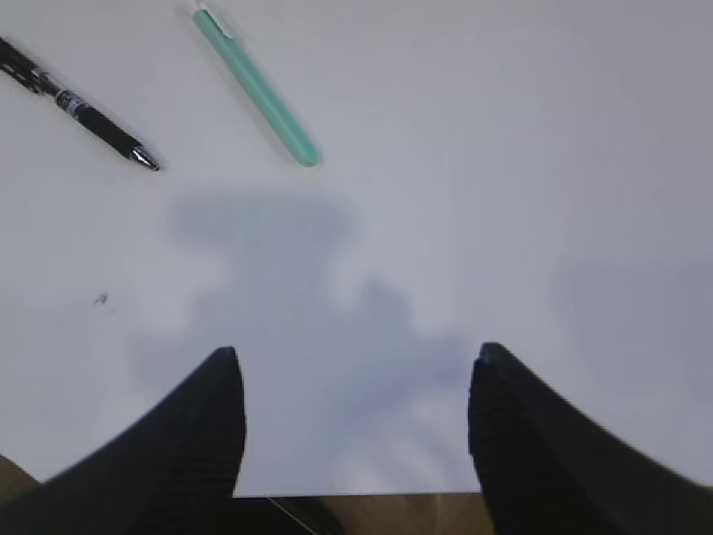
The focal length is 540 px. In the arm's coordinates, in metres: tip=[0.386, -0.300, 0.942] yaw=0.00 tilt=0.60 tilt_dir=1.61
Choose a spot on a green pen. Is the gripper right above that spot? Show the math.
Green pen: pixel (259, 88)
Where the gripper would land: (354, 350)
Offset right in the image ≈ -0.053 m
Offset up in the image ≈ 0.145 m
Image right, in the arm's axes = (cos(yaw), sin(yaw)) = (cos(0.00), sin(0.00)) = (1.000, 0.000)
Image up, in the arm's axes = (-sin(yaw), cos(yaw)) = (0.000, 1.000)
Move = offset right × image right + offset up × image up = -0.053 × (1.000, 0.000) + 0.145 × (0.000, 1.000) = (-0.053, 0.145) m
New position = tip + move = (0.386, -0.300) + (-0.053, 0.145) = (0.333, -0.155) m
Distance to move = √((-0.053)² + 0.145²) = 0.154 m
Lined up (within 0.02 m)? 0.154 ≥ 0.02, so no
